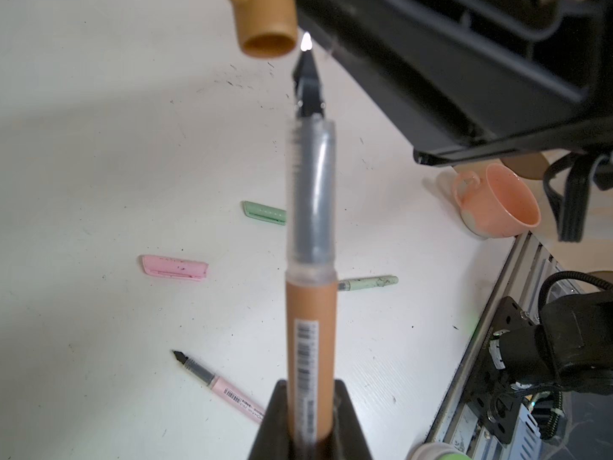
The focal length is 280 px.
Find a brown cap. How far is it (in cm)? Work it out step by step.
Location: (261, 0)
Endpoints: (235, 21), (296, 13)
Size in the image = sqrt((296 - 235)^2 + (21 - 13)^2) = 62 px
Physical size ≈ 1.2 cm
Depth = focal length * physical size / size in the image = 280 * 1.2 / 62 = 5.4 cm
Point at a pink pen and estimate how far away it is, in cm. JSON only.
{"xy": [222, 388], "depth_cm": 24.7}
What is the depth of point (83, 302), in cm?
23.8
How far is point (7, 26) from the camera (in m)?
0.321
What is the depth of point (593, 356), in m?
0.280
